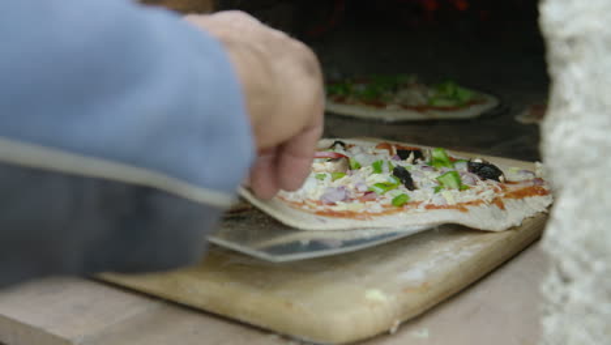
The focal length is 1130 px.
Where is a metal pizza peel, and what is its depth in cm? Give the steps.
Position in the image: (294, 241)
Edge pixels: (210, 235), (430, 228)
Size in pixels = √((430 - 210)² + (235 - 228)²) = 220 px
Actual size ≈ 17.4 cm
Depth = focal length × actual size / size in pixels = 1130 × 17.4 / 220 = 89.4 cm
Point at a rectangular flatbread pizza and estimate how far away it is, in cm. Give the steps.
Position in the image: (407, 188)
Edge pixels: (240, 191), (548, 188)
Size in pixels = √((548 - 240)² + (191 - 188)²) = 308 px
Actual size ≈ 28.3 cm
Depth = focal length × actual size / size in pixels = 1130 × 28.3 / 308 = 103.8 cm
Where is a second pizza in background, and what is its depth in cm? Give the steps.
Position in the image: (405, 98)
Edge pixels: (327, 96), (498, 103)
Size in pixels = √((498 - 327)² + (103 - 96)²) = 171 px
Actual size ≈ 29.3 cm
Depth = focal length × actual size / size in pixels = 1130 × 29.3 / 171 = 193.6 cm
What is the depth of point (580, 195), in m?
0.695
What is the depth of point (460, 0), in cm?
257.6
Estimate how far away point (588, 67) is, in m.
0.681
